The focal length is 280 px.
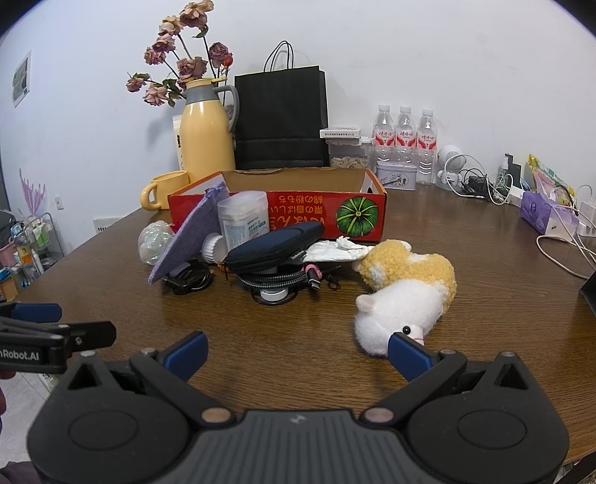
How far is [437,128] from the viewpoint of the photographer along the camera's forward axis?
670 mm

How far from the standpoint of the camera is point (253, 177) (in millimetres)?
588

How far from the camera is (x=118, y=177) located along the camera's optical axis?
1021 millimetres

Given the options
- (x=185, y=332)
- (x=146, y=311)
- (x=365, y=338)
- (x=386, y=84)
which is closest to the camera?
(x=365, y=338)

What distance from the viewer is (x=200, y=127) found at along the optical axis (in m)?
0.58

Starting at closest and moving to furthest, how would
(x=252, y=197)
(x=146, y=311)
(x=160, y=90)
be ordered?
(x=146, y=311), (x=252, y=197), (x=160, y=90)

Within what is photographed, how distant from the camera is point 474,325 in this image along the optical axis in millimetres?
235

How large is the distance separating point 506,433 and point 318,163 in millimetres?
737

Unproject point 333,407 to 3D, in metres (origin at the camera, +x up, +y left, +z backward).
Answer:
(-0.097, -0.024, -0.176)

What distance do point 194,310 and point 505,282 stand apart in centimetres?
38.5

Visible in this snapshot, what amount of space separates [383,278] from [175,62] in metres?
1.02

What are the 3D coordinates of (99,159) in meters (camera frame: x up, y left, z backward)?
(0.521, 0.950, -0.994)

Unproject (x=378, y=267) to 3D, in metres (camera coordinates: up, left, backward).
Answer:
(0.001, -0.077, -0.262)

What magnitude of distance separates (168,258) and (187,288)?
4.1 centimetres

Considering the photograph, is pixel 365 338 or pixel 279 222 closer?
pixel 365 338

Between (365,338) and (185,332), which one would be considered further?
(185,332)

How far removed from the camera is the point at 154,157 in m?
0.94

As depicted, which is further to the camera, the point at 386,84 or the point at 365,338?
the point at 386,84

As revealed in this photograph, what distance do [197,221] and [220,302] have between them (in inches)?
3.77

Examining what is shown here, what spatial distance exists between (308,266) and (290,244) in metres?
0.03

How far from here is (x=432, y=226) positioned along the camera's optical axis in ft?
1.49

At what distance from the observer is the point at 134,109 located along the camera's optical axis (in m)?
0.84

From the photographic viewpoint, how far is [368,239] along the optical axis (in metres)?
0.39
